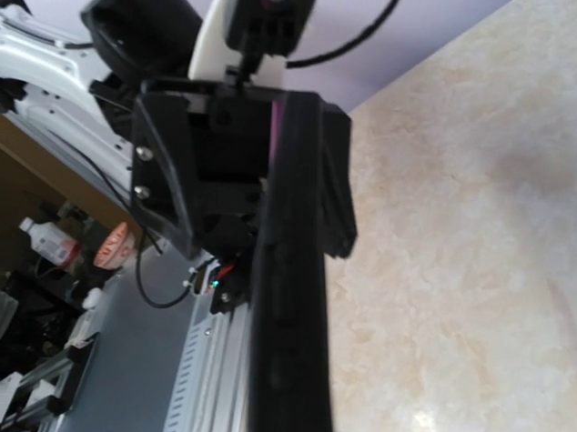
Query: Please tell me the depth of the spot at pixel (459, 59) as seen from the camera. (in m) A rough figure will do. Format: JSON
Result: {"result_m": 0.54}
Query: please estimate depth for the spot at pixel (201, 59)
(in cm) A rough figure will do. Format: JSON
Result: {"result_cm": 25}
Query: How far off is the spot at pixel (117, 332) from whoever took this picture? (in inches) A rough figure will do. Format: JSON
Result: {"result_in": 30}
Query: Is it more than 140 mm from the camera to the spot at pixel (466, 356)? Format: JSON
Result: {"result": true}
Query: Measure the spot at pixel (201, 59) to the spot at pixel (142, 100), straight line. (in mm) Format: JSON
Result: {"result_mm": 69}
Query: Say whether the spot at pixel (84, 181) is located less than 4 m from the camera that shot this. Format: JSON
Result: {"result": true}
